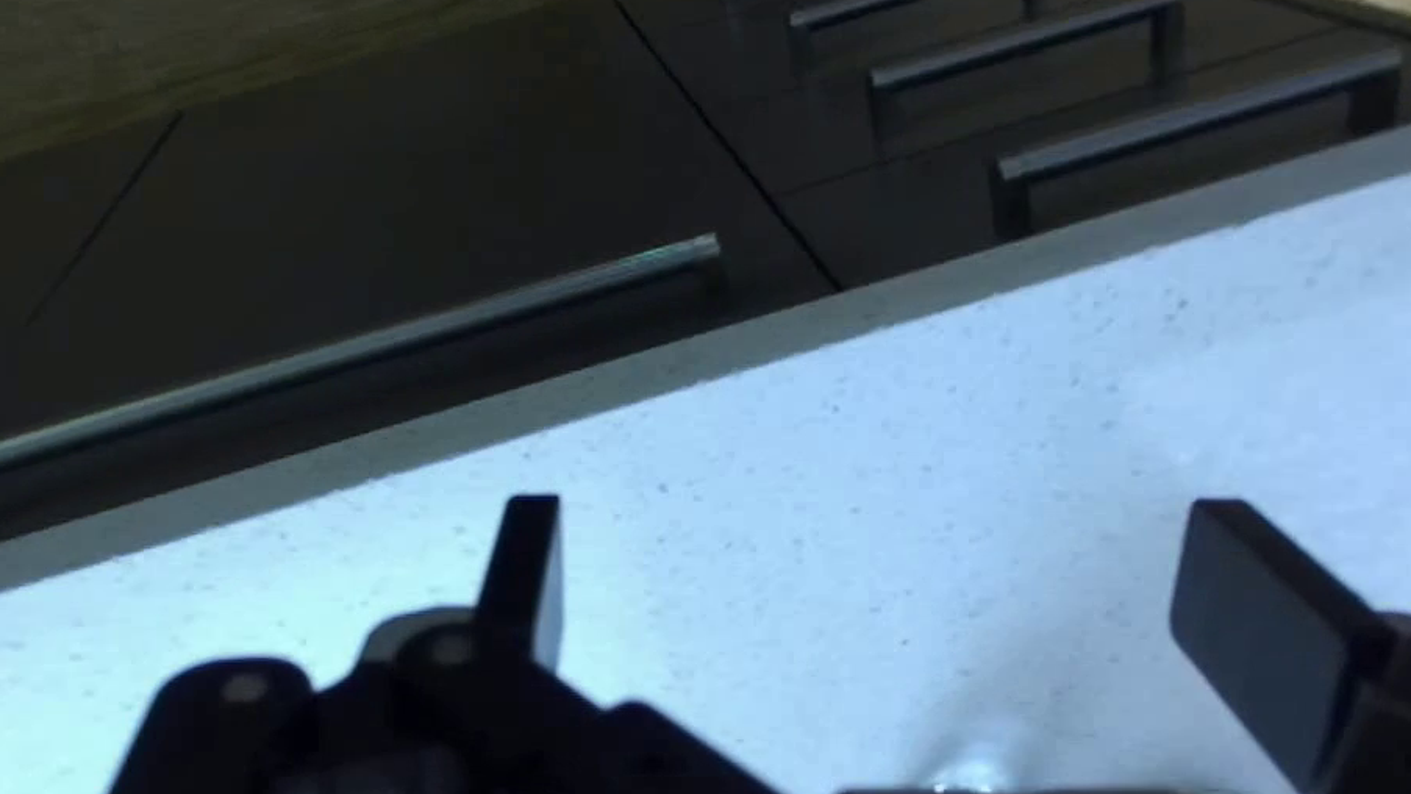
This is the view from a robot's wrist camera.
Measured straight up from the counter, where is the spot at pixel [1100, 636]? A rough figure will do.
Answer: 0 inches.
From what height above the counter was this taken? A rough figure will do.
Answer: 13 inches.
